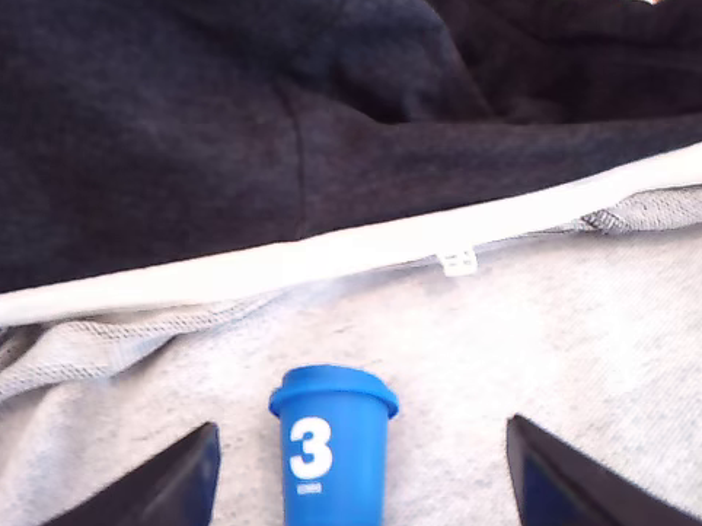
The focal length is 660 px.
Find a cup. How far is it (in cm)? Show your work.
Position in the image: (334, 410)
Opposite edges: (283, 456), (385, 456)
Size in the image = 385 - 283 = 102 px
Physical size ≈ 2.8 cm
Distance from the camera = focal length · physical size / size in the image = 660 · 2.8 / 102 = 18.1 cm
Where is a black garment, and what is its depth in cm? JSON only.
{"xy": [93, 105], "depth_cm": 17.6}
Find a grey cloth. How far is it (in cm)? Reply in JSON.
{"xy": [644, 344], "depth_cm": 22.3}
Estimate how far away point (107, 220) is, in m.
0.19
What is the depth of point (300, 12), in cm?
20.2
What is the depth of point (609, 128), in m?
0.23
